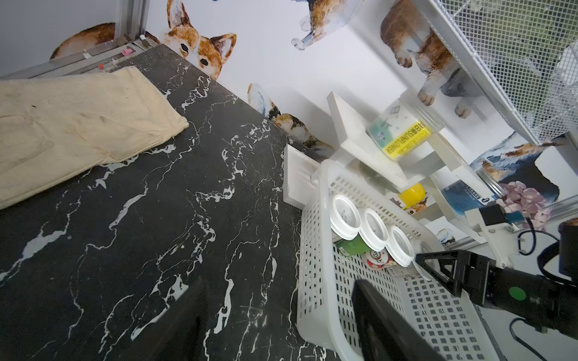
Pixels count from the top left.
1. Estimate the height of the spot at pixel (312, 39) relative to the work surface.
18.7 centimeters
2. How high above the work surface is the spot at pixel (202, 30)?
6.2 centimeters
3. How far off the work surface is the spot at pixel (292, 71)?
11.5 centimeters
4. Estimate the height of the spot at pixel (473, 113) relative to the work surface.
29.9 centimeters
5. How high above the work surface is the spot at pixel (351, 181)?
9.9 centimeters
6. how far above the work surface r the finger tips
16.5 centimeters
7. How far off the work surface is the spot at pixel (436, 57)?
31.4 centimeters
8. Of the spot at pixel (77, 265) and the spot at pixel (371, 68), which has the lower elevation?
the spot at pixel (77, 265)
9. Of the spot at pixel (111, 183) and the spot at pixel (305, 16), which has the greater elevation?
the spot at pixel (305, 16)
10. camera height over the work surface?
25.0 centimeters
